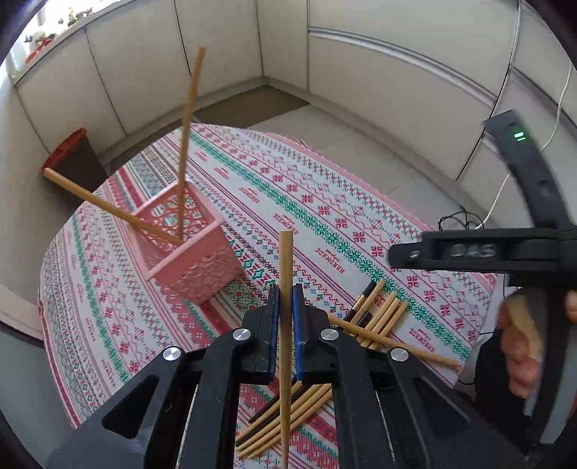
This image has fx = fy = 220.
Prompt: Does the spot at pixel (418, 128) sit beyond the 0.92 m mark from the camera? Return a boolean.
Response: False

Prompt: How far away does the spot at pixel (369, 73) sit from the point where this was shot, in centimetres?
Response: Approx. 58 cm

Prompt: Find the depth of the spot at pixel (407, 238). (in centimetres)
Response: Approx. 26 cm

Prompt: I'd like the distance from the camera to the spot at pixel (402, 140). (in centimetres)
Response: Approx. 66 cm

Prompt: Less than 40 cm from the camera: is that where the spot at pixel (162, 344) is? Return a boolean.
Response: True

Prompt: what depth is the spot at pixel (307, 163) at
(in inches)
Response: Approx. 13 in

